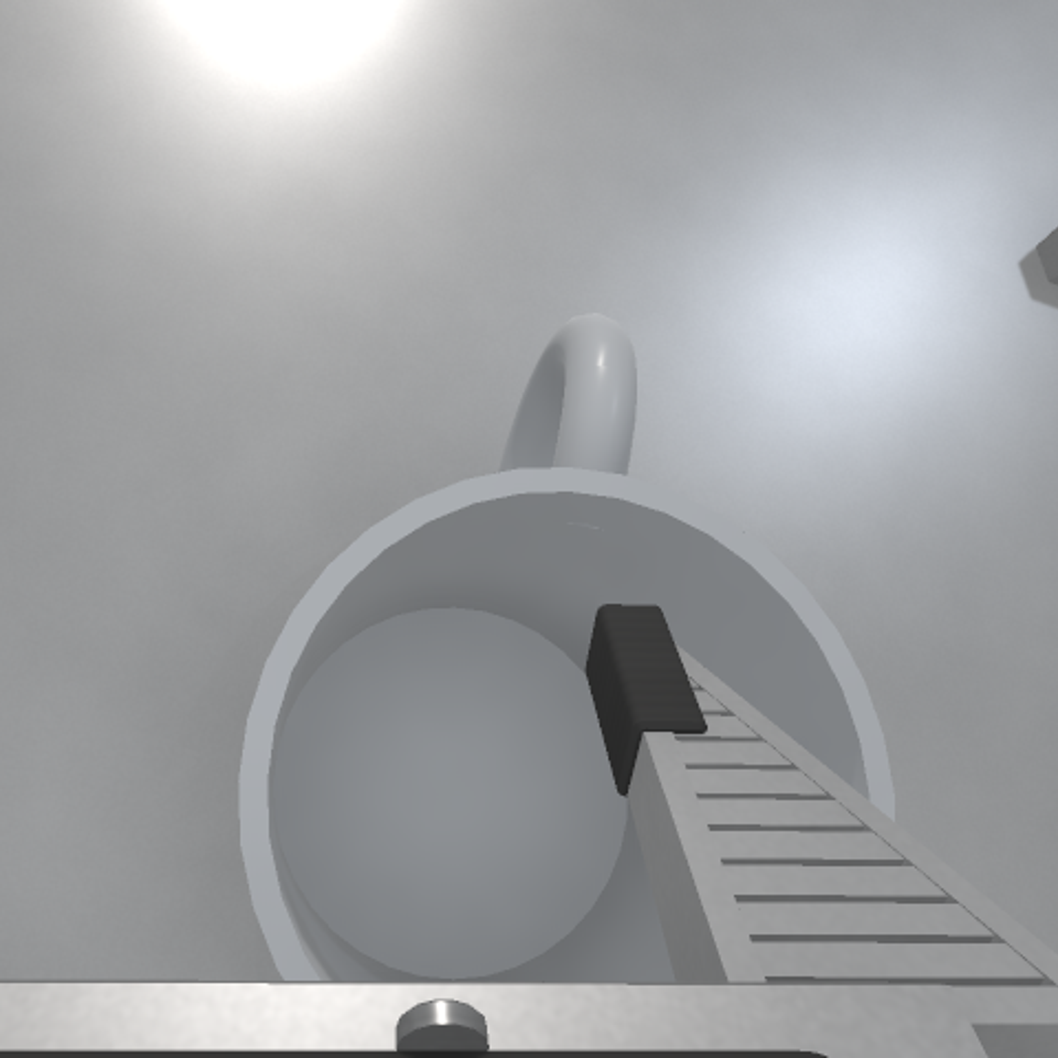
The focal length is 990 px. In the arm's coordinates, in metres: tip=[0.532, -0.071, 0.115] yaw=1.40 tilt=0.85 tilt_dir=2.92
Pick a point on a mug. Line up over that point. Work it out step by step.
Mug: at (490, 710)
Going straight down, the gripper lands at: (257, 701)
Offset right in the image ≈ 0.044 m
Offset up in the image ≈ -0.001 m
Image right, in the arm's axes = (cos(yaw), sin(yaw)) = (cos(1.40), sin(1.40)) = (0.170, 0.985)
Image up, in the arm's axes = (-sin(yaw), cos(yaw)) = (-0.985, 0.170)
Move = offset right × image right + offset up × image up = 0.044 × (0.170, 0.985) + (-0.001) × (-0.985, 0.170) = (0.008, 0.043) m
Target = tip + move = (0.532, -0.071) + (0.008, 0.043) = (0.540, -0.028) m
Length of the move = √(0.008² + 0.043²) = 0.044 m
Lined up before the move (within 0.02 m)? 0.044 ≥ 0.02, so no
